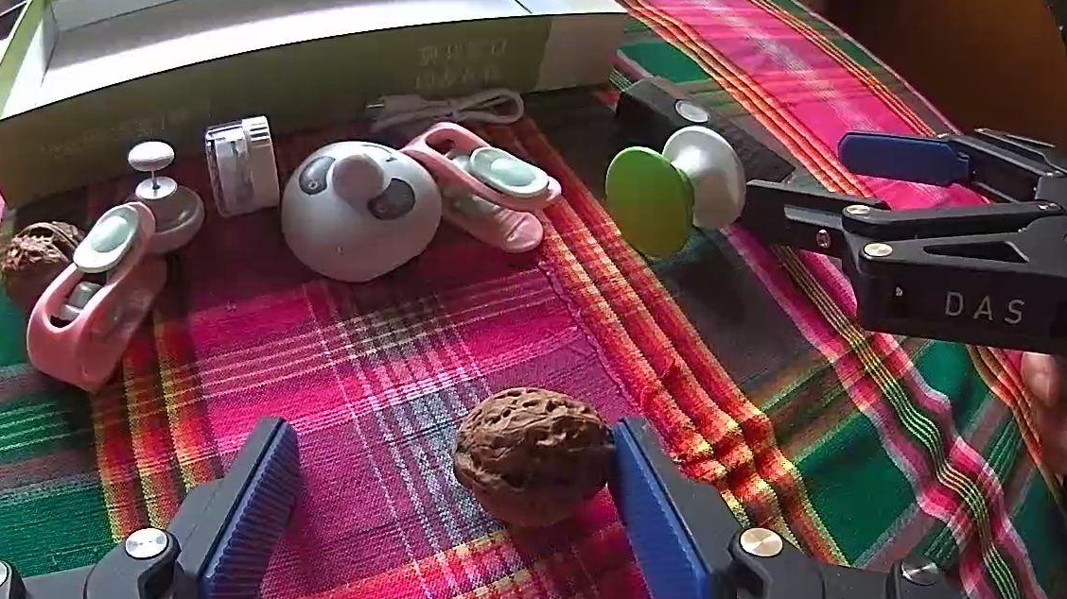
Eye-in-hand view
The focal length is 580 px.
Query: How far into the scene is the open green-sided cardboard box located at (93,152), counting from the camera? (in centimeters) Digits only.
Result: 15.9
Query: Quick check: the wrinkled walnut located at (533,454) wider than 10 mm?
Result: yes
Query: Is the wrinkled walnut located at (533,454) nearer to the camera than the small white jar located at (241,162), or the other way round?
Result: wrinkled walnut
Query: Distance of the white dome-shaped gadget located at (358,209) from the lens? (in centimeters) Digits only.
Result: 14.8
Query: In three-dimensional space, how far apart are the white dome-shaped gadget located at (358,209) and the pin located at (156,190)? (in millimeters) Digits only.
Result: 57
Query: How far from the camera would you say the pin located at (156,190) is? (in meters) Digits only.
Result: 0.144
